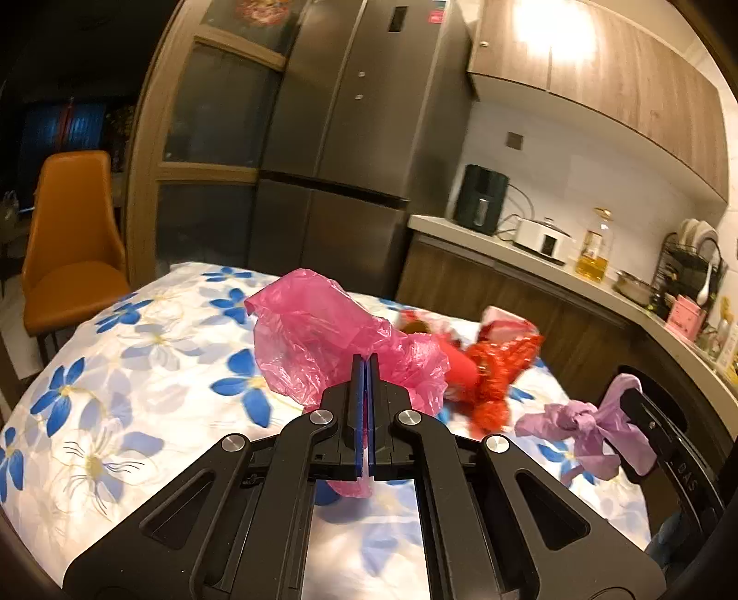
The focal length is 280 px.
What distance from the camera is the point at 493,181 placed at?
1.119 metres

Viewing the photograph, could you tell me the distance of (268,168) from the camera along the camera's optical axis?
44.30 inches

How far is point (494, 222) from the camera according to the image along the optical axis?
46.66 inches

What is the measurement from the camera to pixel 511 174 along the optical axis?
1.249m

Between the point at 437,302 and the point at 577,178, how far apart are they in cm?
105.7

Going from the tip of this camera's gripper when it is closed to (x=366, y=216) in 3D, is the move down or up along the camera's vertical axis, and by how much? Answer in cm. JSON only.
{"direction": "up", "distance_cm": 30.4}

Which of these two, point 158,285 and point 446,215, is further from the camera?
point 446,215

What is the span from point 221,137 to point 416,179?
0.864 meters

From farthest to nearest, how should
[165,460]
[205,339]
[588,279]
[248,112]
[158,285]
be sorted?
1. [248,112]
2. [588,279]
3. [158,285]
4. [205,339]
5. [165,460]

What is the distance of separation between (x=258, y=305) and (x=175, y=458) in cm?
15.9

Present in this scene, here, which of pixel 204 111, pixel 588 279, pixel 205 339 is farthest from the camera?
pixel 588 279

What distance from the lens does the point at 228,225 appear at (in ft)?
3.969

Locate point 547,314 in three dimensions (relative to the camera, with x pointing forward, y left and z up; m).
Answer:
(0.849, -0.645, -0.071)

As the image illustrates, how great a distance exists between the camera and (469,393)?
0.913 feet

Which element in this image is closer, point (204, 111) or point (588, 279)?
point (204, 111)

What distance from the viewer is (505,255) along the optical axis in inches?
34.41

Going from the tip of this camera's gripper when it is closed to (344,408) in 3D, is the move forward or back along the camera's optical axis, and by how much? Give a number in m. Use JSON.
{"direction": "back", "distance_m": 0.043}

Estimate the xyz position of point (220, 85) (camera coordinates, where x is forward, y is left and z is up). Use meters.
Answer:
(0.824, 0.615, 0.882)

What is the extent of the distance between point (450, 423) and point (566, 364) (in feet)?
2.862

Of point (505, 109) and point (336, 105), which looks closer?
point (336, 105)

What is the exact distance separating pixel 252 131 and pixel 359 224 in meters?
0.761

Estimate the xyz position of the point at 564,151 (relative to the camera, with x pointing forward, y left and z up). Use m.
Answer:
(1.069, -1.051, 0.755)

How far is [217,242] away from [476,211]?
1200mm

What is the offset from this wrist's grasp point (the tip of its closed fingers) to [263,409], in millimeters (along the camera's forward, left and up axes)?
(110, 97, -75)

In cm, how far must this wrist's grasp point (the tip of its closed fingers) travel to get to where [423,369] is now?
2.8

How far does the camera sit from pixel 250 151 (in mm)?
1154

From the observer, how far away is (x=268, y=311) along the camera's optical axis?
129 mm
